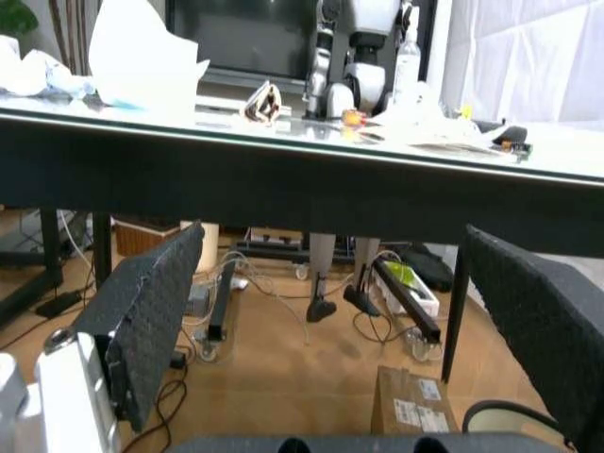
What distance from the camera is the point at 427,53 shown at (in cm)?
231.5

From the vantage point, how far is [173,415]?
3.456 feet

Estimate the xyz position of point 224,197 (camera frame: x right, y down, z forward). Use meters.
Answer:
(-0.049, -0.013, 0.195)

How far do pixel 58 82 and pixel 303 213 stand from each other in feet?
0.949

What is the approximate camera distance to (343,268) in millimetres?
2158

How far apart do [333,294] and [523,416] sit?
135.8cm

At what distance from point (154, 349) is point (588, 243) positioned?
0.284m

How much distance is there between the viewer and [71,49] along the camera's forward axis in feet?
6.751

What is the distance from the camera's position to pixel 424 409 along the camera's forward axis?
891mm

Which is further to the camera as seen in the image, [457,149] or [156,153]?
[457,149]

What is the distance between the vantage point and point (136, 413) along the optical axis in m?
0.076

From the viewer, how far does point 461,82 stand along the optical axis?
207.8cm

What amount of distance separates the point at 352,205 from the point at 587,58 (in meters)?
1.707

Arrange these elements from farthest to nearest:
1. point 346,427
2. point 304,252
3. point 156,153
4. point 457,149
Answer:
1. point 304,252
2. point 346,427
3. point 457,149
4. point 156,153

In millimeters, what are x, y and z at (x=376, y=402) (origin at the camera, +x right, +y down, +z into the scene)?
(242, 425, 970)

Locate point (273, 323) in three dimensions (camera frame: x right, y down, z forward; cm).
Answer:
(-14.3, 38.3, 159.8)

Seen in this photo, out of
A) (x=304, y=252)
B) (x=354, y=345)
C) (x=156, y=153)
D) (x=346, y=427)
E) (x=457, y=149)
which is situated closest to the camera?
(x=156, y=153)

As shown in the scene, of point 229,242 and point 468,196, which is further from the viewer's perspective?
point 229,242

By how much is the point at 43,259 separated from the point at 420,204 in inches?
80.45

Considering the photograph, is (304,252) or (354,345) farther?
(304,252)

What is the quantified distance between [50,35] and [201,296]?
2062 mm

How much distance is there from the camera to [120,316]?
0.229 ft

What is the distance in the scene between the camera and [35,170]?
7.25 inches
